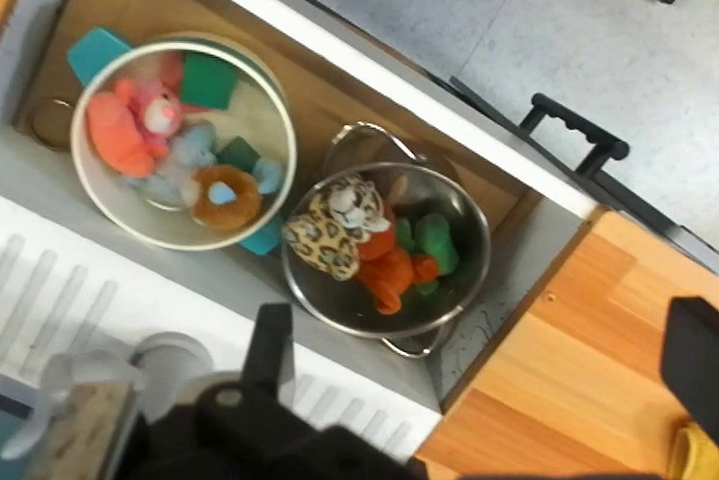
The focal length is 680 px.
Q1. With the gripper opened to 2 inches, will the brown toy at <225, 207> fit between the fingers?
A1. yep

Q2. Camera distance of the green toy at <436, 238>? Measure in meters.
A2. approx. 0.457 meters

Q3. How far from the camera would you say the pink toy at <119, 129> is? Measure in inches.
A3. approx. 15.1 inches

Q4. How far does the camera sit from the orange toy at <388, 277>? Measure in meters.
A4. approx. 0.438 meters

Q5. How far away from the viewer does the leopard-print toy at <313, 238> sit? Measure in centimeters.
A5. approx. 40.8 centimeters

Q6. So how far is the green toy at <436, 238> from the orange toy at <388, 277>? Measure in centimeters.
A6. approx. 4.6 centimeters

